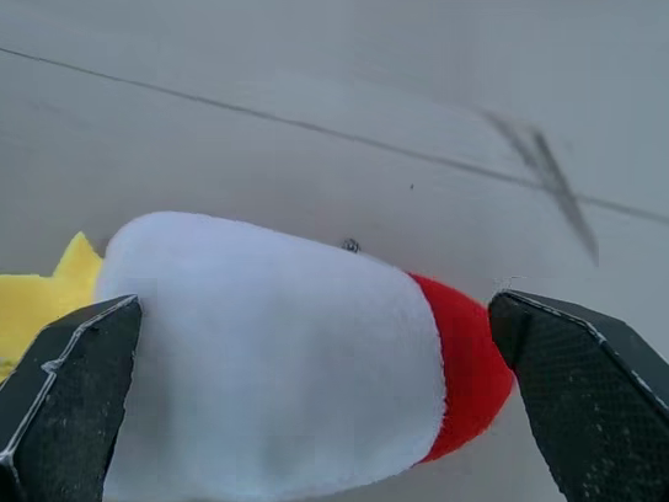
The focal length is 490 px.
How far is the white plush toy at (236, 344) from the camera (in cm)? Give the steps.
Real size ~ 5.7 cm
Opposite edges: (209, 498), (257, 227)
Size in the image = sqrt((257 - 209)**2 + (498 - 227)**2) = 275 px
Depth = focal length * real size / size in the image = 490 * 5.7 / 275 = 10.2 cm
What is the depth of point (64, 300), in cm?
11.2
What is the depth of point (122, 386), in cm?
8.6
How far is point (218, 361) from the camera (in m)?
0.094
